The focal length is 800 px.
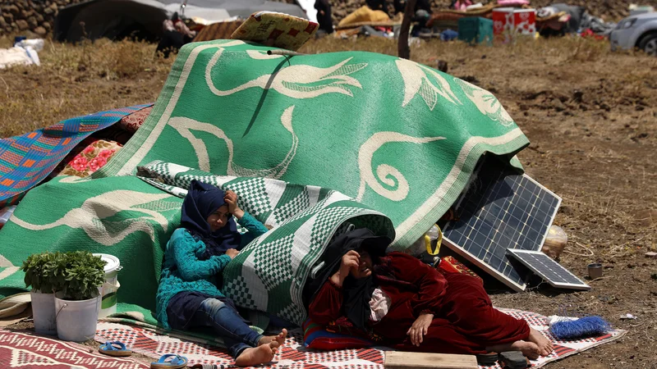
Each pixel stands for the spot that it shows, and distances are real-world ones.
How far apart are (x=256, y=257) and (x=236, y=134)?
1479 mm

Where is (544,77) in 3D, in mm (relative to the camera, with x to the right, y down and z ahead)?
(2893, -1433, 10664)

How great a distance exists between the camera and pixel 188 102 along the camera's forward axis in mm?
5922

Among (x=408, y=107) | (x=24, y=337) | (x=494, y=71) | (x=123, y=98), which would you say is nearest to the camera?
(x=24, y=337)

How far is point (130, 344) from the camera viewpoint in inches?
158

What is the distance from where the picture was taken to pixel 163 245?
455 cm

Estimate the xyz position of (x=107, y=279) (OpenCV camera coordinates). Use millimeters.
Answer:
(-1175, 505, 4250)

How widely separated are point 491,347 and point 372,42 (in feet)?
31.0

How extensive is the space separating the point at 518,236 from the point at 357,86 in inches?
59.6

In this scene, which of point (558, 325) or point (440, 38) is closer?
point (558, 325)

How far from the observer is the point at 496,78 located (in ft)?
35.1

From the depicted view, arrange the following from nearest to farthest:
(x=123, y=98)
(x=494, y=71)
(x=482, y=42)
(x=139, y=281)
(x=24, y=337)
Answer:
(x=24, y=337) → (x=139, y=281) → (x=123, y=98) → (x=494, y=71) → (x=482, y=42)

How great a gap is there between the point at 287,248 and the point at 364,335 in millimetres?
610

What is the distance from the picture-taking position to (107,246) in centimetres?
462

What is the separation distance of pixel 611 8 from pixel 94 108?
19860 millimetres

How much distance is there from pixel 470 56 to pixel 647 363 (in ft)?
28.3

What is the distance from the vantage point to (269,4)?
15086mm

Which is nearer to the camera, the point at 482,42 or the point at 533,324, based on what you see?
the point at 533,324

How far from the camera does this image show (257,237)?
14.9 feet

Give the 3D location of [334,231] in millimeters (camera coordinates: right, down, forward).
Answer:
(32, 246, 4160)

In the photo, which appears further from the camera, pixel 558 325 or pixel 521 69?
pixel 521 69

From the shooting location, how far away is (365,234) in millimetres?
4172

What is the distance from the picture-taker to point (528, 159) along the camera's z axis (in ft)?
26.3
